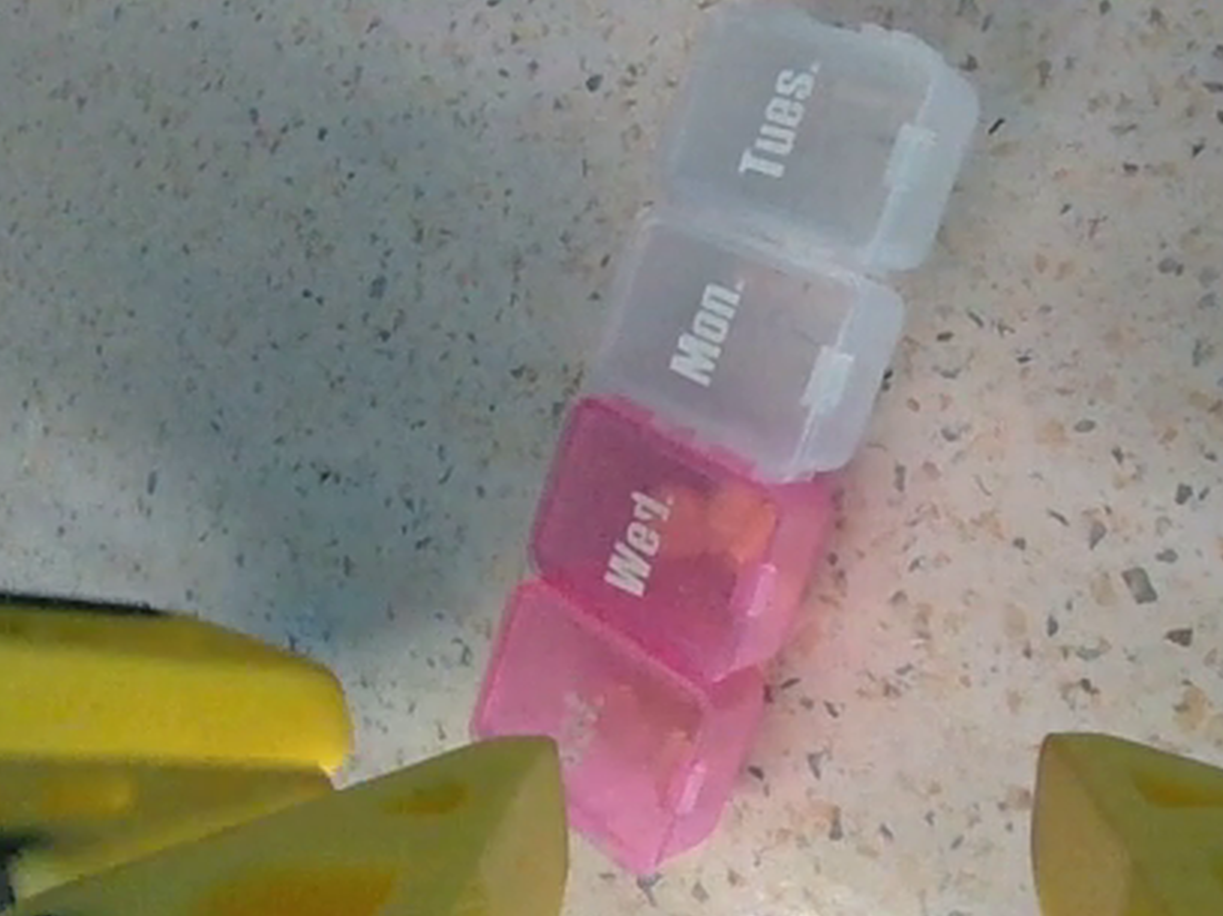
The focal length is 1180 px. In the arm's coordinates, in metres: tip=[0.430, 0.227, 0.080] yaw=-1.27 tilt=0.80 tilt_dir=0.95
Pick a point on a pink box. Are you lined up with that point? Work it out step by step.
Pink box: at (650, 737)
Spot straight below the gripper: (1073, 693)
Gap right in the image ≈ -0.051 m
Gap up in the image ≈ -0.006 m
Image right, in the arm's axes = (cos(yaw), sin(yaw)) = (cos(-1.27), sin(-1.27)) = (0.296, -0.955)
Image up, in the arm's axes = (-sin(yaw), cos(yaw)) = (0.955, 0.296)
Move = gap right × image right + gap up × image up = -0.051 × (0.296, -0.955) + (-0.006) × (0.955, 0.296) = (-0.021, 0.047) m
Goal = tip + move = (0.430, 0.227) + (-0.021, 0.047) = (0.409, 0.274) m
Distance to move = √((-0.021)² + 0.047²) = 0.051 m
Lined up (within 0.02 m)? 0.051 ≥ 0.02, so no
